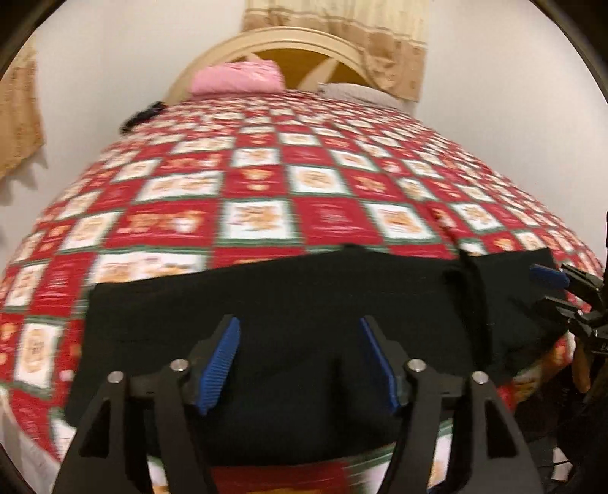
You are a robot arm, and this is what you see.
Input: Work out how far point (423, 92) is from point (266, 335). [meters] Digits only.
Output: 2.303
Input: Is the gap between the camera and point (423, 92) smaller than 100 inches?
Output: Yes.
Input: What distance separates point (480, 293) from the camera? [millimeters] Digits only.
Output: 181
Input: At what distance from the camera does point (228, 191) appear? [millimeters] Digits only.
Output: 307
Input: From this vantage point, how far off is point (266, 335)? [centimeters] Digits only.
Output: 14.8
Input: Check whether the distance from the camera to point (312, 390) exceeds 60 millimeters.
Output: Yes.
